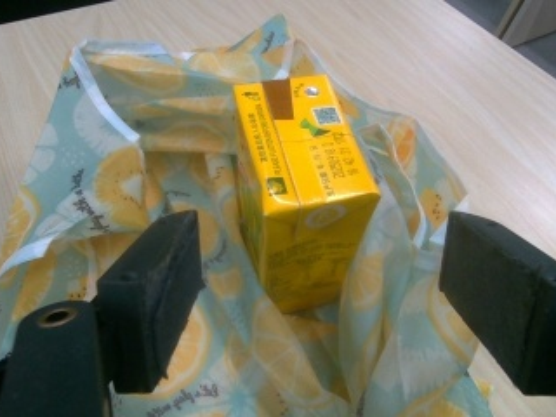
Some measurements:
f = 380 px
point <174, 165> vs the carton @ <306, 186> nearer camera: carton @ <306, 186>
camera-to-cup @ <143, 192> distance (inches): not in the image
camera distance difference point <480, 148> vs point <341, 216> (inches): 6
